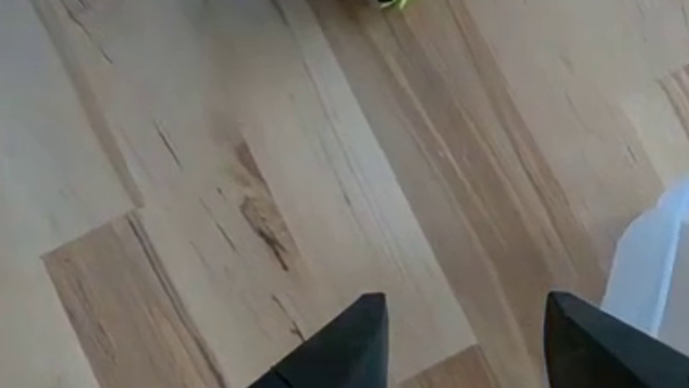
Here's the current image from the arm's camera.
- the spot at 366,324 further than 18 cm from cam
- No.
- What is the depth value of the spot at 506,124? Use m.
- 0.220 m.
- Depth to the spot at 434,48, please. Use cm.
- 22.6 cm.
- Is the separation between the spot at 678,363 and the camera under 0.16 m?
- Yes.
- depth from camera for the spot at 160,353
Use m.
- 0.228 m.
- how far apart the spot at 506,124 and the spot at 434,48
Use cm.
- 4.0 cm.
